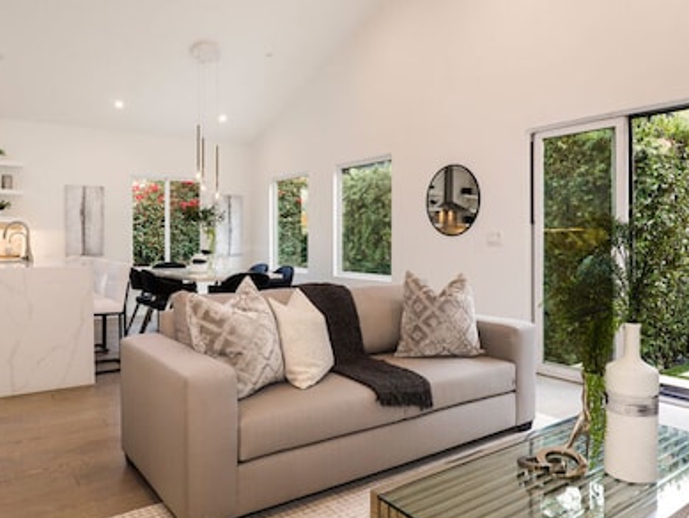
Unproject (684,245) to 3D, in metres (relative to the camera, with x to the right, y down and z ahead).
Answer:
(2.78, -0.12, 4.38)

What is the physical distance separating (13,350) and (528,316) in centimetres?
409

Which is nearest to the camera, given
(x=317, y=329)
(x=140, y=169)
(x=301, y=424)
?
(x=301, y=424)

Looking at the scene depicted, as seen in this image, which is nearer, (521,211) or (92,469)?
(92,469)

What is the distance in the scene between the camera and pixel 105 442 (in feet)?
10.0

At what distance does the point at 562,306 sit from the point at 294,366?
1.26 metres

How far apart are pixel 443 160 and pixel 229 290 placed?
2429 millimetres

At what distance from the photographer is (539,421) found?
11.2ft

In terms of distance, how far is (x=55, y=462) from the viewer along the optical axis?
2.78 metres

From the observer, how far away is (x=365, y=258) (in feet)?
21.2

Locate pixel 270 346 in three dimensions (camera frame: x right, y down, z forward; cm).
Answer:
(-34, 40, 244)

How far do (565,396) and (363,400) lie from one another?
7.20 ft

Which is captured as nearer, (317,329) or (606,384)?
(606,384)

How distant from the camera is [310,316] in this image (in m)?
2.71

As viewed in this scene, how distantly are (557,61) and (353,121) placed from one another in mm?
2625

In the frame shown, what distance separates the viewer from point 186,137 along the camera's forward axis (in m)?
8.05

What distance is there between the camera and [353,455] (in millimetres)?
2412

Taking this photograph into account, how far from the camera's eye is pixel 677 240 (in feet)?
14.3

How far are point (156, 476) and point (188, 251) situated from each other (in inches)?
242

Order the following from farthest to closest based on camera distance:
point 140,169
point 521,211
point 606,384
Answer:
point 140,169
point 521,211
point 606,384

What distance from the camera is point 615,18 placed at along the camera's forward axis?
391 cm

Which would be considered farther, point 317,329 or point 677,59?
point 677,59

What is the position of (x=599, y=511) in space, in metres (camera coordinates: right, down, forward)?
(0.73, 0.72, 1.56)
